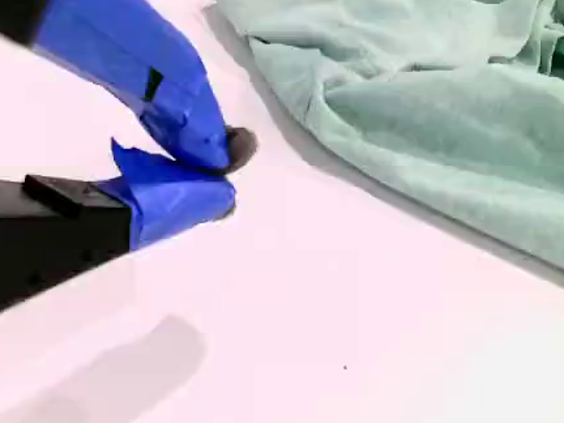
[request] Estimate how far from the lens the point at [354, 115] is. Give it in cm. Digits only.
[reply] 21.0
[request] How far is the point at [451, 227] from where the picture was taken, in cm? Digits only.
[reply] 18.2
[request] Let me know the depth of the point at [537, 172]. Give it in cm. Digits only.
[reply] 19.0
